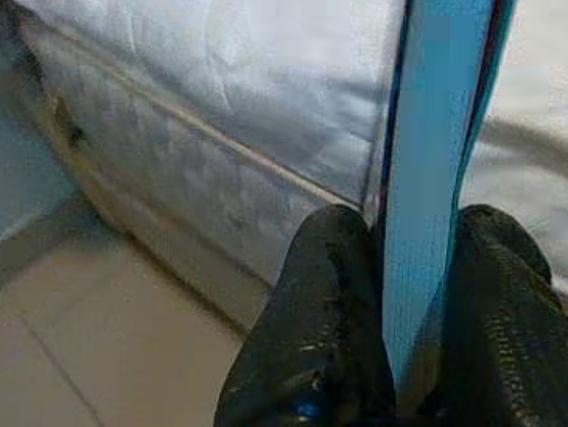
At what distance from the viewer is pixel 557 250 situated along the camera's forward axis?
1.157 ft

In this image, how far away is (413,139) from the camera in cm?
7.0

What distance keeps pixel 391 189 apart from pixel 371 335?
0.055 feet

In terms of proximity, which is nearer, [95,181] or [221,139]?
[221,139]

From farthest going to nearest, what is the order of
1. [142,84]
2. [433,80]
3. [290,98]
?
[142,84] → [290,98] → [433,80]

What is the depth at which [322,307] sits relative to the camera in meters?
0.070

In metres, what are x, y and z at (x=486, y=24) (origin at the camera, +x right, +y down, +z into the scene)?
(0.022, -0.021, 0.066)

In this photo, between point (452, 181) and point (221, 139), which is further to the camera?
point (221, 139)

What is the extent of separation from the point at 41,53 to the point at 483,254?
100.3 centimetres

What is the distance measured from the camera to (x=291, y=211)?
58.2 cm

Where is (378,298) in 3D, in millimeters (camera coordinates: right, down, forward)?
(12, 10, 76)

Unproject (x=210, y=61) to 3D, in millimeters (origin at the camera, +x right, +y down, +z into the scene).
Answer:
(-67, -141, 590)

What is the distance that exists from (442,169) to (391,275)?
0.014 metres

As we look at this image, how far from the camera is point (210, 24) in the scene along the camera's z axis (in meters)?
0.614

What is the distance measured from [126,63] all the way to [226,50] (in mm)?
184

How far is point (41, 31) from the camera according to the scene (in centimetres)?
92.5

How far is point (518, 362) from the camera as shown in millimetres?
61

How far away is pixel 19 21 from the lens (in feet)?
3.248

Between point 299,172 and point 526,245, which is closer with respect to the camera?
point 526,245

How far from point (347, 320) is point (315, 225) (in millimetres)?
21

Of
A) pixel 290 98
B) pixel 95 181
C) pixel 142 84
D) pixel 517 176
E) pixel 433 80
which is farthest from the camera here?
pixel 95 181

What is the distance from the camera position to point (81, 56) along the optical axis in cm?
83.0

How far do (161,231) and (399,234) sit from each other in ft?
3.165
